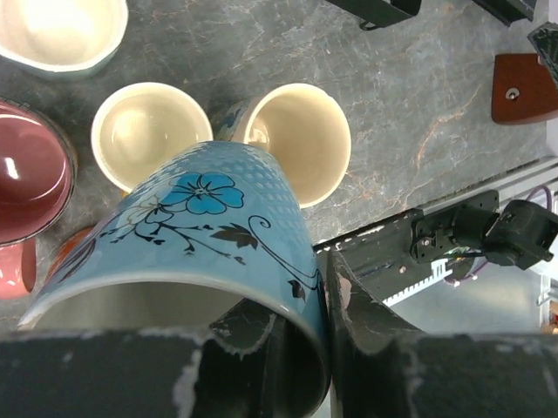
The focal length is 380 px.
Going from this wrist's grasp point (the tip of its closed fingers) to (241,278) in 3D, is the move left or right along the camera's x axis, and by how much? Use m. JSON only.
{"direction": "left", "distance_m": 0.021}

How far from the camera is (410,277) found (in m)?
0.555

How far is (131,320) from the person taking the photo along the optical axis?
5.21 inches

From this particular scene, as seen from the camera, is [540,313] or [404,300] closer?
[404,300]

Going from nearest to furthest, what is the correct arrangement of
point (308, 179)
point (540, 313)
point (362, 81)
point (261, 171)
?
point (261, 171)
point (308, 179)
point (362, 81)
point (540, 313)

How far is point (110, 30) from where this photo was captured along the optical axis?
0.260 m

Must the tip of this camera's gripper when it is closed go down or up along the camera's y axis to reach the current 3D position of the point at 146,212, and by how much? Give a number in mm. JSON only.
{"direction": "up", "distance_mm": 18}

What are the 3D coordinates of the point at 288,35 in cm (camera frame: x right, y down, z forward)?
(1.1, -18.8, 40.9)

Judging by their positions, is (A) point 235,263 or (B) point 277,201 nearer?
(A) point 235,263

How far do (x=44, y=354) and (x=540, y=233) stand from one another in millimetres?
544

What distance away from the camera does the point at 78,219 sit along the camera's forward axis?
356 millimetres

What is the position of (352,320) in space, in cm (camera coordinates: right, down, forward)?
(1.6, 2.4, 7.9)

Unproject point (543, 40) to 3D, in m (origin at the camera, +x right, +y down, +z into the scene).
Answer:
(0.168, -0.108, 0.222)

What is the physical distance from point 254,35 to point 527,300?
0.725 metres

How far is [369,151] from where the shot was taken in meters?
0.484

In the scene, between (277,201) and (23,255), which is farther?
(23,255)

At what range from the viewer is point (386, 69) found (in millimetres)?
474

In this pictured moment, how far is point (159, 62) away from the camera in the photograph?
1.185 ft

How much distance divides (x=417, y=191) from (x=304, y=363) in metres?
0.478

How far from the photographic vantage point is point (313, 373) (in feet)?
0.341

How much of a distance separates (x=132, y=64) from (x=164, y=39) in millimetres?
38

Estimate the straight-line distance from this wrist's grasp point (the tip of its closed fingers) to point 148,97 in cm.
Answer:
19.2

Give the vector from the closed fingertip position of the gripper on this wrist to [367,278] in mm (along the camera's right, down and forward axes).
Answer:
(111, 78, 368)

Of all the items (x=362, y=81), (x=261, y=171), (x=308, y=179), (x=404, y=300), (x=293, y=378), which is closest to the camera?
(x=293, y=378)

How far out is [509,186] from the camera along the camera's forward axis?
0.631m

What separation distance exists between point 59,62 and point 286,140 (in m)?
0.198

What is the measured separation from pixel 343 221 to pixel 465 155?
0.812 ft
